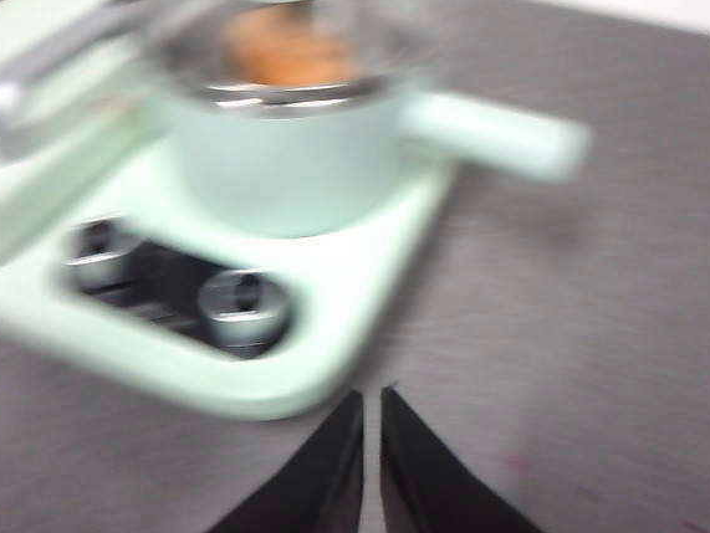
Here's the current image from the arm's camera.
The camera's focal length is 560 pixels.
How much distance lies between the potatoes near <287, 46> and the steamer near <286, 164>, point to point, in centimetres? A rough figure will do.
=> About 6 centimetres
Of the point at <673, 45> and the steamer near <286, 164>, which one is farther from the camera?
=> The point at <673, 45>
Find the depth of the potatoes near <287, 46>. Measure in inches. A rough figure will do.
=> About 11 inches
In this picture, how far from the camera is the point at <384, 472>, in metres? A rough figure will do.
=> About 0.11 metres
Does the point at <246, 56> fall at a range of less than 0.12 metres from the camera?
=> No
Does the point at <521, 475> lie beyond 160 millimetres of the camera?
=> Yes
